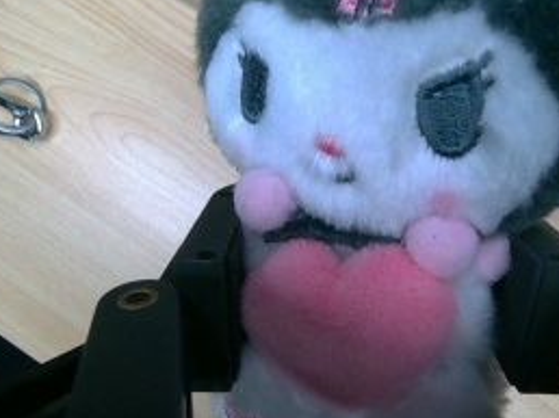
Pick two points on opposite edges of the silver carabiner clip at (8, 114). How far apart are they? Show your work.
Actual size ≈ 3.3 cm
Endpoints: (5, 135), (15, 78)
Apparent size = sqrt((15 - 5)^2 + (135 - 78)^2) = 58 px
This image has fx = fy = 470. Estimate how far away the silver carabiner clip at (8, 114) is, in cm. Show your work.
Distance from the camera = focal length * actual size / apparent size = 470 * 3.3 / 58 = 26.7 cm
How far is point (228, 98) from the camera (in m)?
0.076
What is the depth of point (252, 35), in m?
0.070
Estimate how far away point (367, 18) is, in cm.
6.5
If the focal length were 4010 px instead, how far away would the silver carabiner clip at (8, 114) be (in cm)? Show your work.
Distance from the camera = focal length * actual size / apparent size = 4010 * 3.3 / 58 = 228.2 cm
